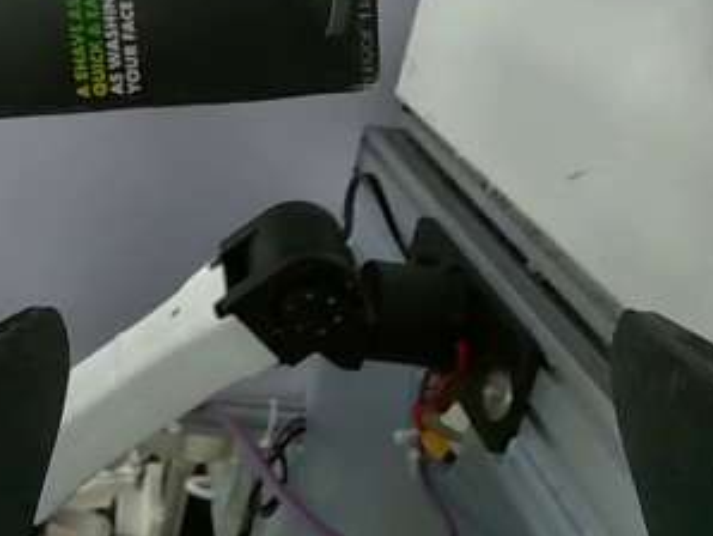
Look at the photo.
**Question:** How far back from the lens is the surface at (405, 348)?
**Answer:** Approximately 56.9 centimetres.

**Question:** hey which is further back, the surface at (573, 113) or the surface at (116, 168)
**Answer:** That's the surface at (116, 168).

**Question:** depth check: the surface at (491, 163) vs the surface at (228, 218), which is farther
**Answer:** Probably the surface at (228, 218).

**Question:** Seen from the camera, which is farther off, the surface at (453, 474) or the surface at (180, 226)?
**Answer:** The surface at (180, 226) is farther.

